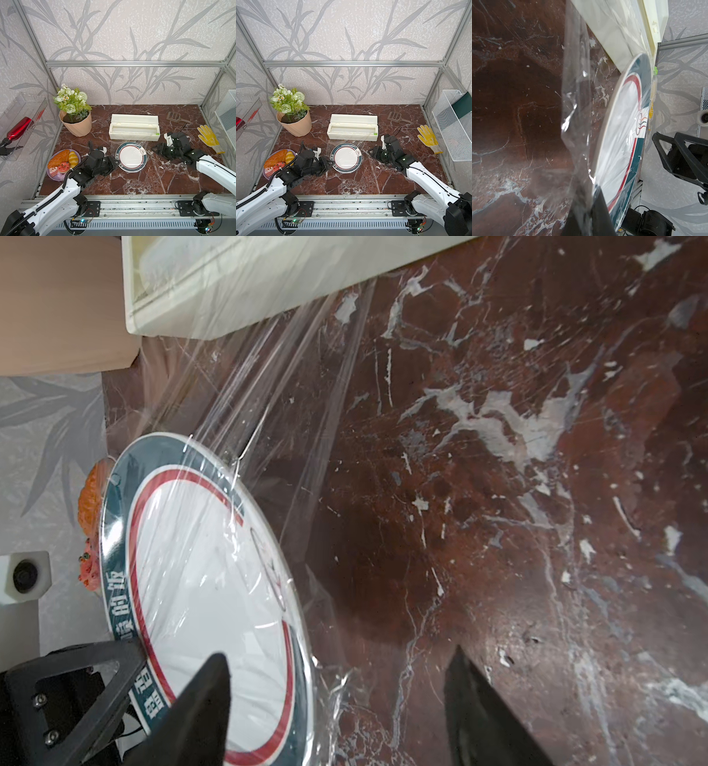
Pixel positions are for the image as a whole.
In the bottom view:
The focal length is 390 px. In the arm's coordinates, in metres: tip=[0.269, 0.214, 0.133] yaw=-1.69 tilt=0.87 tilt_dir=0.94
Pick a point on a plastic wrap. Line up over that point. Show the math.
Plastic wrap: pixel (272, 385)
Going straight down, the gripper lands at: (533, 548)
Error right in the image ≈ -0.200 m
Error up in the image ≈ 0.079 m
Image right, in the arm's axes = (cos(yaw), sin(yaw)) = (cos(-1.69), sin(-1.69)) = (-0.119, -0.993)
Image up, in the arm's axes = (-sin(yaw), cos(yaw)) = (0.993, -0.119)
Move = error right × image right + error up × image up = -0.200 × (-0.119, -0.993) + 0.079 × (0.993, -0.119) = (0.102, 0.189) m
Target = tip + move = (0.269, 0.214) + (0.102, 0.189) = (0.371, 0.403) m
Distance to move = √(0.102² + 0.189²) = 0.215 m
Already lined up (within 0.02 m)? 0.215 ≥ 0.02, so no
